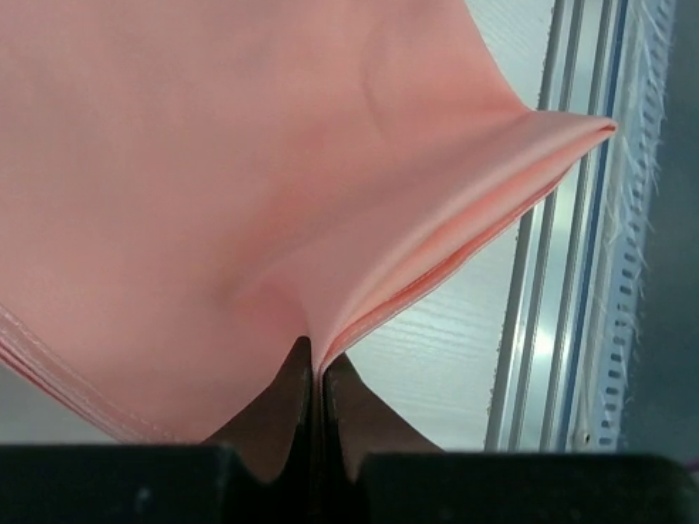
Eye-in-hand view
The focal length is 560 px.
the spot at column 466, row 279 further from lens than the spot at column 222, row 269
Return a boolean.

True

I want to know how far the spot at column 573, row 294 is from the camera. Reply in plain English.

The spot at column 573, row 294 sits about 33.8 cm away.

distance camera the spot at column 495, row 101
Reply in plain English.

It's about 27.2 cm away.

